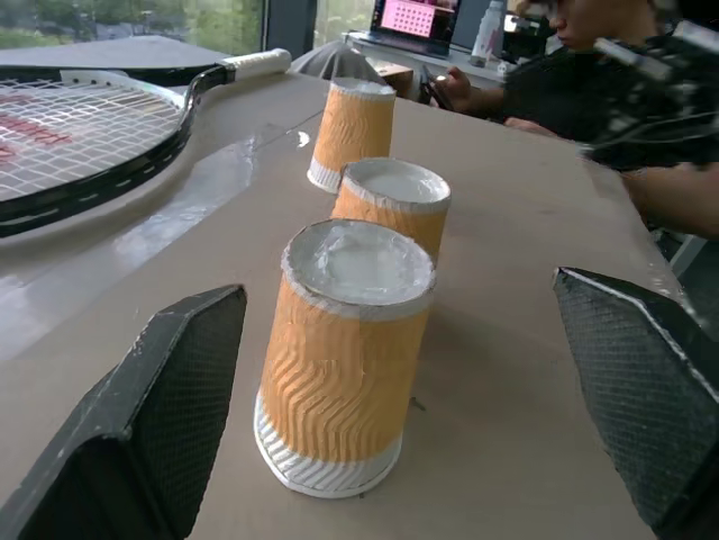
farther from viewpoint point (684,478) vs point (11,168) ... point (11,168)
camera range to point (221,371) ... 3 inches
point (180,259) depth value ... 10 inches
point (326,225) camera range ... 7 inches
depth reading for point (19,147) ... 12 inches
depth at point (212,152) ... 15 inches
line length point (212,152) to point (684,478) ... 16 inches
